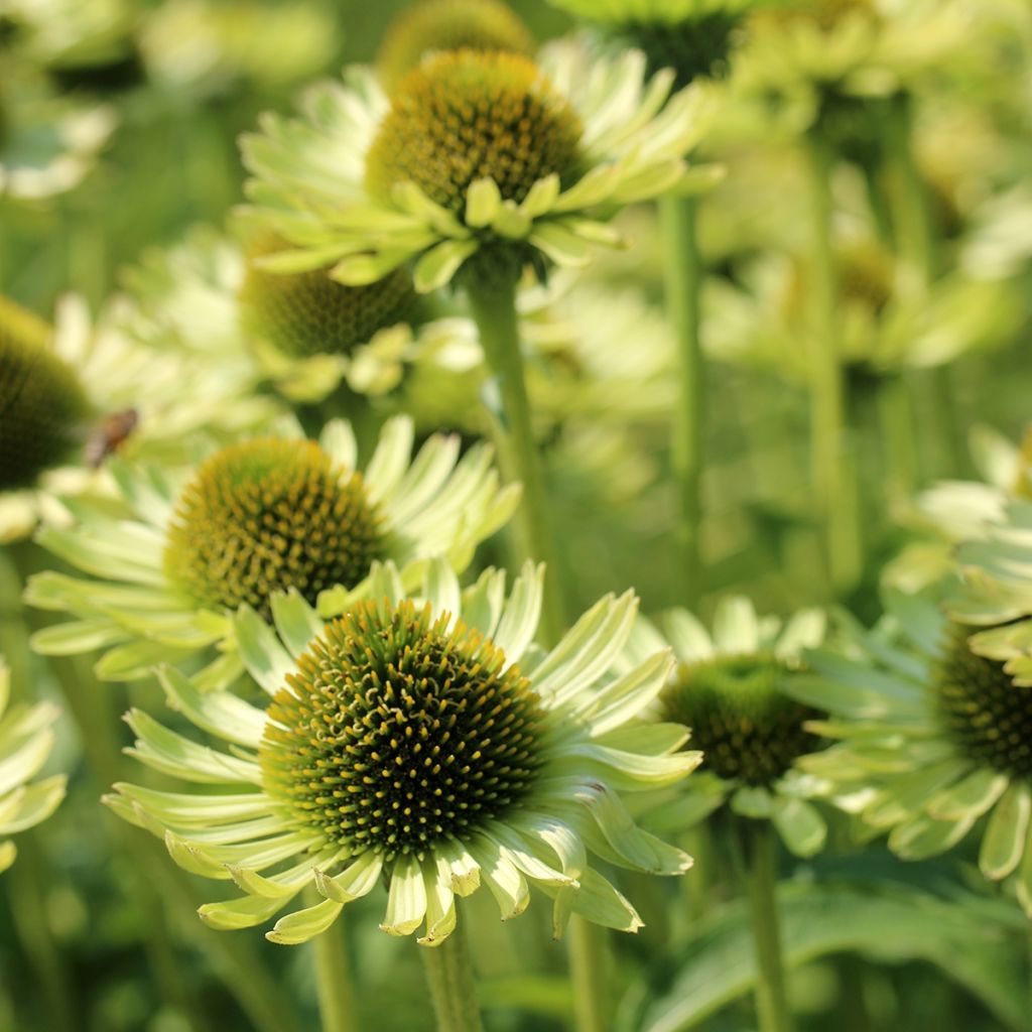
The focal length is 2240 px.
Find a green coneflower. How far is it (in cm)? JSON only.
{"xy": [417, 763], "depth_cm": 30.2}
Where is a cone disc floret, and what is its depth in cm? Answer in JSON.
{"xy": [401, 732], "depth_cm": 30.3}
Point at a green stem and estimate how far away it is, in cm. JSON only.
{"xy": [828, 386], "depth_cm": 46.1}
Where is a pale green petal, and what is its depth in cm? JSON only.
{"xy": [405, 898], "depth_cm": 29.0}
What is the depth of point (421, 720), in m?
0.30
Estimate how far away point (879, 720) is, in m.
0.34
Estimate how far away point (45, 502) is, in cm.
40.2
